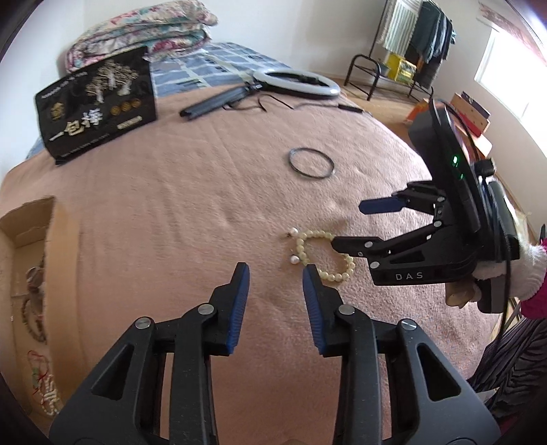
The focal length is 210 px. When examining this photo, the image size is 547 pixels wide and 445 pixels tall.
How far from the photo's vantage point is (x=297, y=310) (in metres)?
0.172

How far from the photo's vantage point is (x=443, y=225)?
11.9cm

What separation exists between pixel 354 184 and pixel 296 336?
0.214m

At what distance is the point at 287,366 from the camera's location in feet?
0.461

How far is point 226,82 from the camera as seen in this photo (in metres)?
0.487

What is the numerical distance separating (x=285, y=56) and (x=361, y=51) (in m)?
0.906

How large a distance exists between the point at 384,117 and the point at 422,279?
1.631 m

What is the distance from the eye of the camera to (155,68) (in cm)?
58.1

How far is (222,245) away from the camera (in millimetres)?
199

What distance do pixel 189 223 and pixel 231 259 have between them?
0.200 feet

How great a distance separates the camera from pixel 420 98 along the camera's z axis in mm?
2123

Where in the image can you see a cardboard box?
(24, 274)

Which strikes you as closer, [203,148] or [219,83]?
[203,148]

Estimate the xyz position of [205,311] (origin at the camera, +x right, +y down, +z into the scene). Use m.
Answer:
(-0.027, 0.038, 0.075)

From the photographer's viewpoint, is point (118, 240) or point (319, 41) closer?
point (118, 240)

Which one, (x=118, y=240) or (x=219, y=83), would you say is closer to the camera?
(x=118, y=240)

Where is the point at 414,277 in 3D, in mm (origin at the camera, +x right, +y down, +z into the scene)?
(95, 41, 115)

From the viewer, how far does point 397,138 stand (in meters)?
0.422
